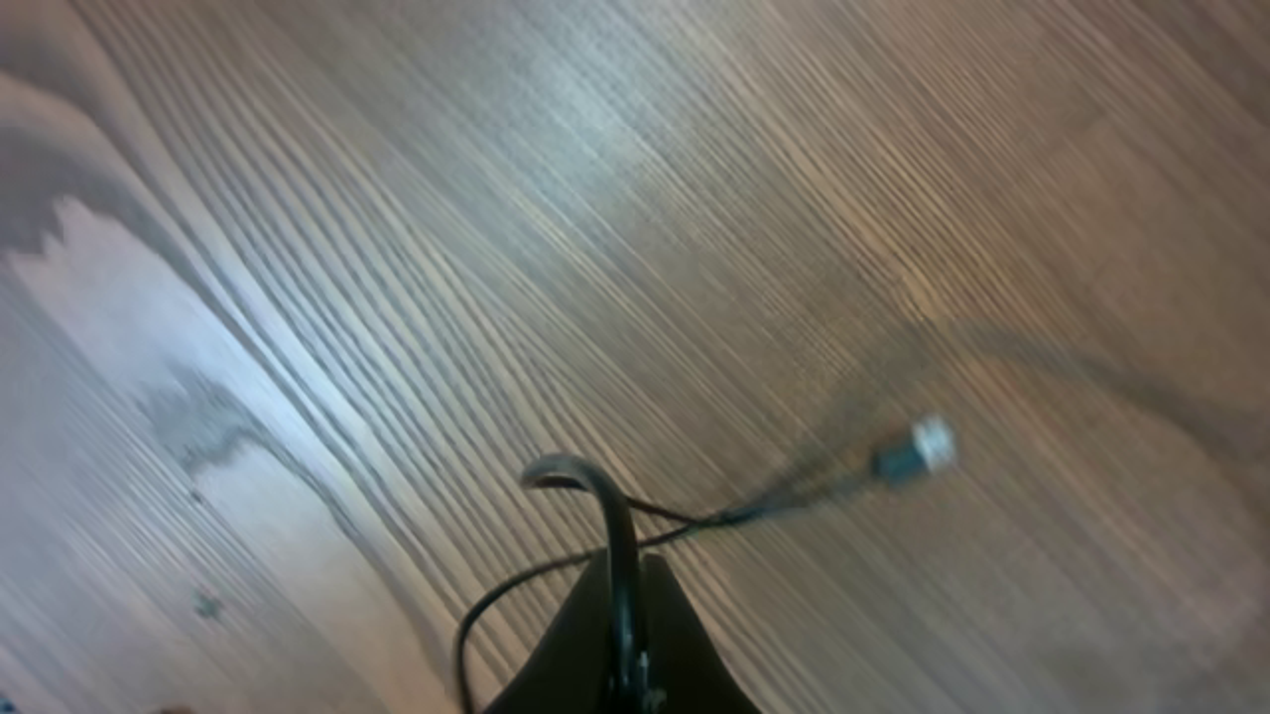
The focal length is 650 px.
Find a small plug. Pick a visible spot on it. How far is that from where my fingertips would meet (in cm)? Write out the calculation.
Where the fingertips would meet: at (629, 586), depth ≈ 9.5 cm
Small plug: at (919, 453), depth ≈ 24.8 cm
Forward = object depth - fingertip depth = 24.8 - 9.5 = 15.3 cm
Right of the fingertips ≈ 11.0 cm
Down from the fingertips ≈ 0.3 cm
Total distance = √(forward² + right² + down²) = √(15.3² + 11.0² + 0.3²) = 18.8 cm
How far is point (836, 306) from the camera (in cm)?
24.7
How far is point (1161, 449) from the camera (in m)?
0.239
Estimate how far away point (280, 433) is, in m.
0.272
